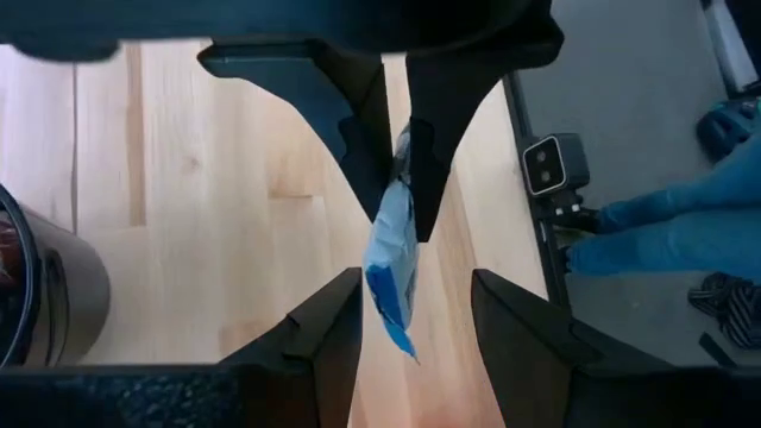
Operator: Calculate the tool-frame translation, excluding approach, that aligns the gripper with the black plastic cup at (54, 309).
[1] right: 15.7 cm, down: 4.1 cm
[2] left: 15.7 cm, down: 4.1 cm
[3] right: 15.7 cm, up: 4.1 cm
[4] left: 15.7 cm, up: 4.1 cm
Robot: 2
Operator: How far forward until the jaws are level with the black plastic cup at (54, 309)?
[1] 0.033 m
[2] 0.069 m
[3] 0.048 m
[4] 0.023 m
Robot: 3
